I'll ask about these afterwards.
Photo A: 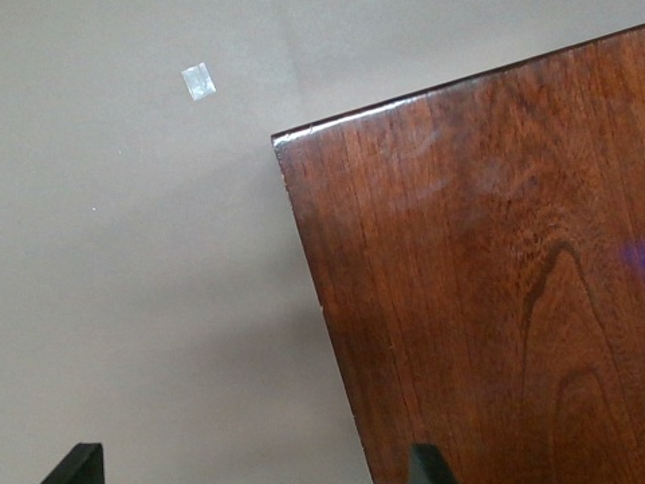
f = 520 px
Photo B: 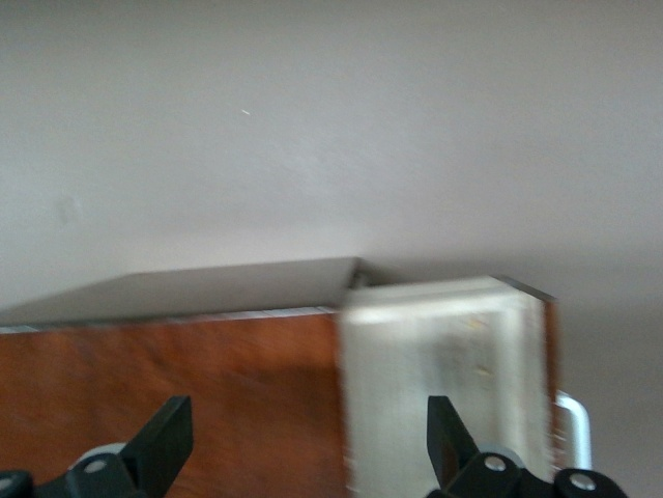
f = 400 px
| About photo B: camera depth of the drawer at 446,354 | 24.5 centimeters. |
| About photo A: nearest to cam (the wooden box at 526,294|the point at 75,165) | The wooden box at 526,294. |
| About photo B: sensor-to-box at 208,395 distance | 22.8 centimeters. |
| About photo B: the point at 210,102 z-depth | 41.4 centimeters. |
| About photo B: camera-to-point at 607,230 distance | 39.0 centimeters. |
